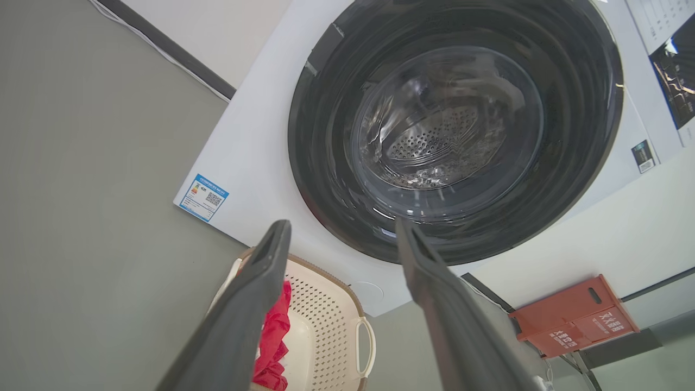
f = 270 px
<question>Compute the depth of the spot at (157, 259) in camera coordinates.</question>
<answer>Approximately 492 mm</answer>
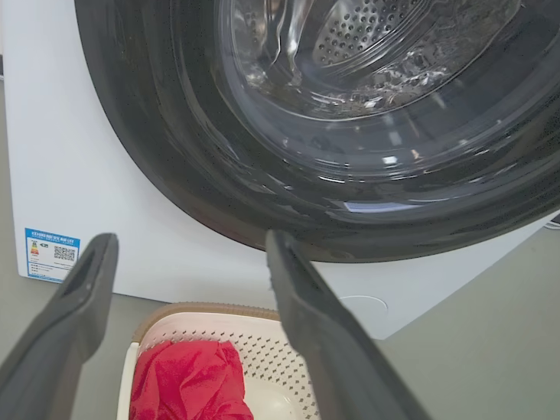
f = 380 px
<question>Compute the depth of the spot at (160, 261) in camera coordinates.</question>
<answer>Approximately 464 mm</answer>
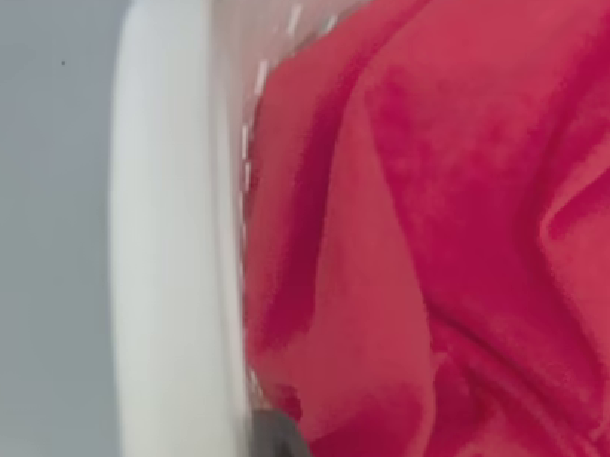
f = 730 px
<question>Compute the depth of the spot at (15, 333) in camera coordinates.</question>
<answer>Approximately 217 mm</answer>
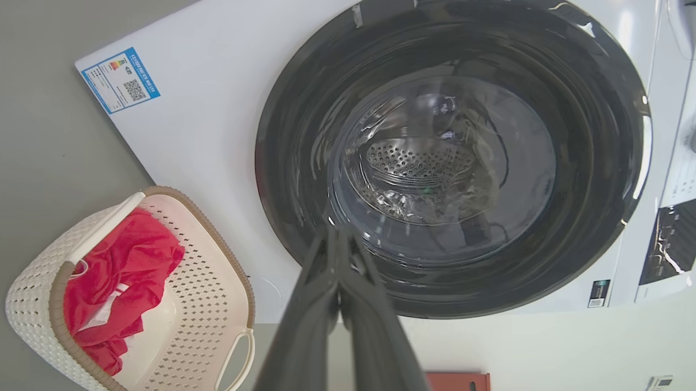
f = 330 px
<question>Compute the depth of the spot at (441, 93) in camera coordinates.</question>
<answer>Approximately 400 mm</answer>
